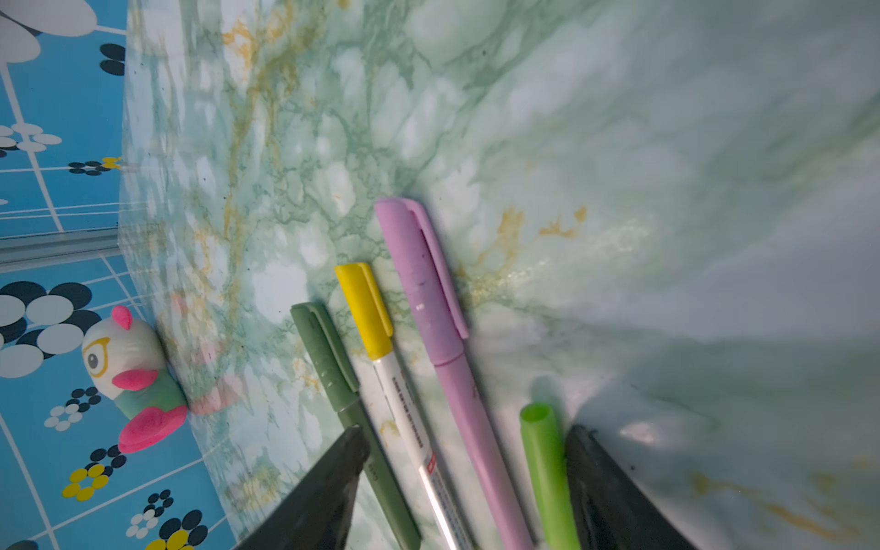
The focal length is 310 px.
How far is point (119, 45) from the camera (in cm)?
30.1
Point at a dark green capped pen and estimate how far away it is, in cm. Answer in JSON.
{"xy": [333, 362], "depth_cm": 15.9}
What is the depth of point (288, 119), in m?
0.15
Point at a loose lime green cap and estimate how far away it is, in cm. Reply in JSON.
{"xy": [542, 457], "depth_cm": 9.3}
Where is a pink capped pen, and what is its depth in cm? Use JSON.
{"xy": [429, 294], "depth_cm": 10.4}
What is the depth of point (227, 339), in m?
0.29
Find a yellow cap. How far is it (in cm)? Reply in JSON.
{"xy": [367, 310], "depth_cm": 12.9}
